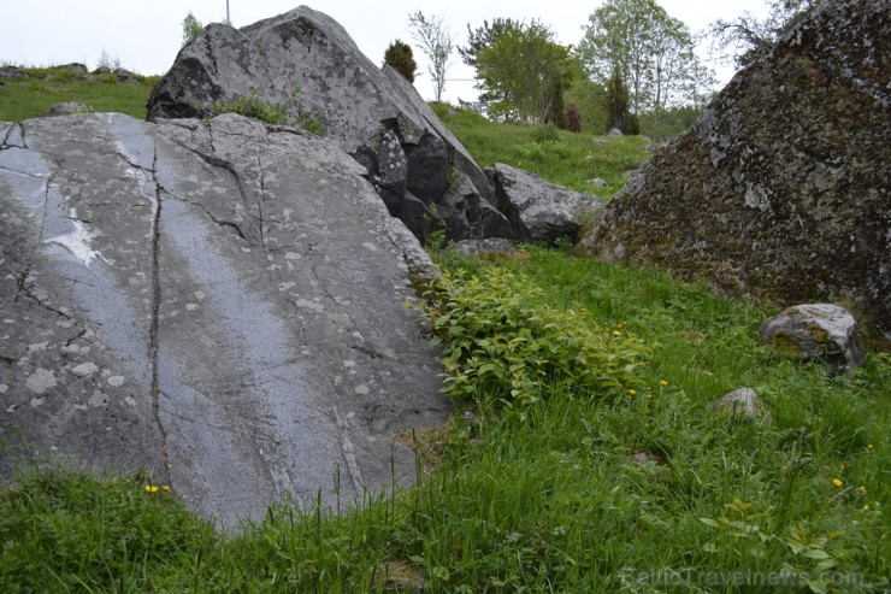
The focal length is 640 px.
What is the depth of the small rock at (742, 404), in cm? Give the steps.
Opposite edges: (713, 404), (771, 417)
Physical size ≈ 37.4 cm
Size in pixels = √((771 - 713)² + (417 - 404)²) = 59 px
Distance from the camera = focal length × physical size / size in pixels = 640 × 37.4 / 59 = 405.7 cm
